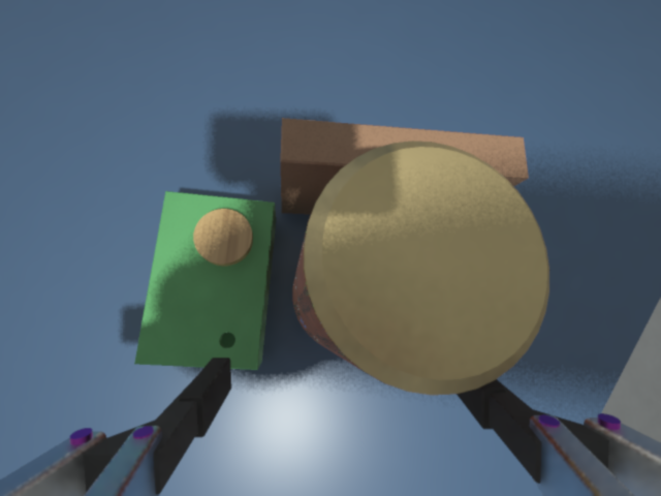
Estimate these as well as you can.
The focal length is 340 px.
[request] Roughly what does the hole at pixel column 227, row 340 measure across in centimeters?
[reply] 0.7
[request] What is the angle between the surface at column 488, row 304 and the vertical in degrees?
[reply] 90
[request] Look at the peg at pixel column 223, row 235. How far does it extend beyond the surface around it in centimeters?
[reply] 0.6
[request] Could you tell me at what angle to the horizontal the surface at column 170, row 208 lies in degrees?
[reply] 0
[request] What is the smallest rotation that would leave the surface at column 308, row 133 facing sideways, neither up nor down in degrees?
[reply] 90
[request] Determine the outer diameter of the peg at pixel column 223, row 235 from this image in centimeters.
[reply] 2.7
